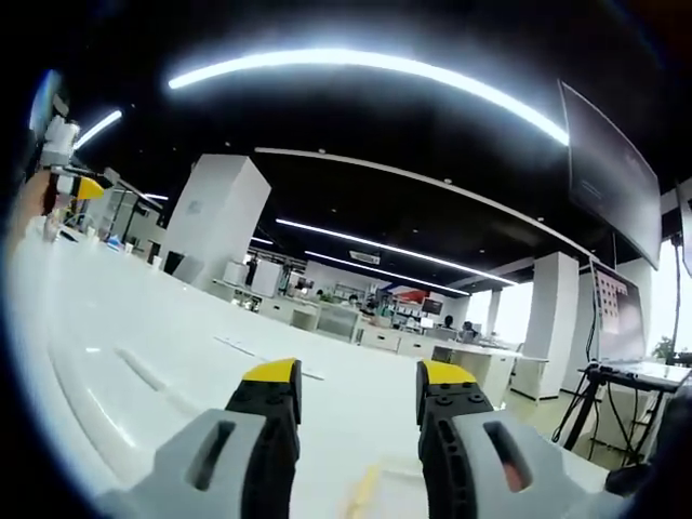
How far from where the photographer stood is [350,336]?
219.0 centimetres

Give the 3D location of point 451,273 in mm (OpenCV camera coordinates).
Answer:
(2050, 198, 4842)

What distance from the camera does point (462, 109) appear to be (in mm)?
1654

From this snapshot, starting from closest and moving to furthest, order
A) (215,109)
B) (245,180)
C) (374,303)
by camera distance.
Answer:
(215,109) < (245,180) < (374,303)

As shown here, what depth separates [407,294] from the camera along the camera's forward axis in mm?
4814

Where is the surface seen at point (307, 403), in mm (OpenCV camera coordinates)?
(-86, 231, 320)

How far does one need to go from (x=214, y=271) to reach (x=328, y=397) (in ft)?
10.181

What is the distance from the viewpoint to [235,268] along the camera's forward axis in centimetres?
252.3

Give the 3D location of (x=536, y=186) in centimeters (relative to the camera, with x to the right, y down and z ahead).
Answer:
(227.1, -99.8, 215.4)

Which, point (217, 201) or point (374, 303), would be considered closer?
point (217, 201)

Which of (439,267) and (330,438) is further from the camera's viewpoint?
(439,267)

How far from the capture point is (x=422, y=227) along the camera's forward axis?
4054mm

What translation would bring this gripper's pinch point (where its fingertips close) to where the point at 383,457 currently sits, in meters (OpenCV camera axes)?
(0.017, 0.182, 0.076)

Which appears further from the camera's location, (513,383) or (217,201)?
(513,383)

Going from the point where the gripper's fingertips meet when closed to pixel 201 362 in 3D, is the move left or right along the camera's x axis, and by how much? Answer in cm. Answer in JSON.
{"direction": "left", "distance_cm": 29.5}

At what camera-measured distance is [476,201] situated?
115.00 inches

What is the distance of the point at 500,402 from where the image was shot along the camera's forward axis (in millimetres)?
2169

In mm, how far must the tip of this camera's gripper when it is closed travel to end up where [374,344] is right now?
2295

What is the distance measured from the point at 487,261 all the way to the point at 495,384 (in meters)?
3.022

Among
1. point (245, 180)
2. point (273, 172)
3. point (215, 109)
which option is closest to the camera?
point (215, 109)

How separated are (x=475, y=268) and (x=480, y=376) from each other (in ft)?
10.640

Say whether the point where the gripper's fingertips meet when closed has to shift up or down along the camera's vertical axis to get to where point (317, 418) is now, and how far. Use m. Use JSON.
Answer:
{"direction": "down", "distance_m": 0.172}

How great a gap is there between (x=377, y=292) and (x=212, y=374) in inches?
177.57

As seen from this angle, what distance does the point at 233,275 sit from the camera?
2512 mm

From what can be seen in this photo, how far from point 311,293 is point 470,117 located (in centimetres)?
430.2

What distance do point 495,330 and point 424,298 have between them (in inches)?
77.27

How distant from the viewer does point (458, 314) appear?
4.744 m
